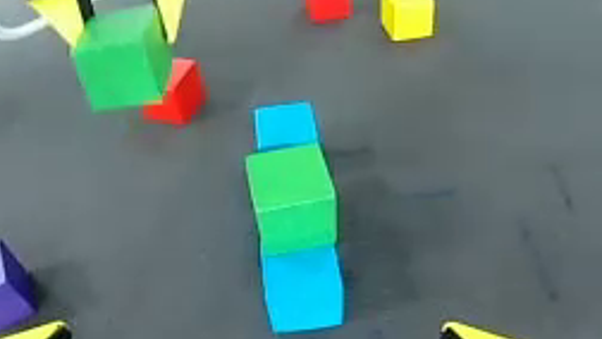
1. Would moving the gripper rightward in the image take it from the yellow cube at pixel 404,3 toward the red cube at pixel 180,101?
No
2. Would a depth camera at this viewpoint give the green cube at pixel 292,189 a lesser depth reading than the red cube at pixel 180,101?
Yes
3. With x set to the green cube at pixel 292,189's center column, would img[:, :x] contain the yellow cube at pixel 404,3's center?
No
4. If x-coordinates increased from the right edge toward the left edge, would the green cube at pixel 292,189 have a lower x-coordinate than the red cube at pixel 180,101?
Yes
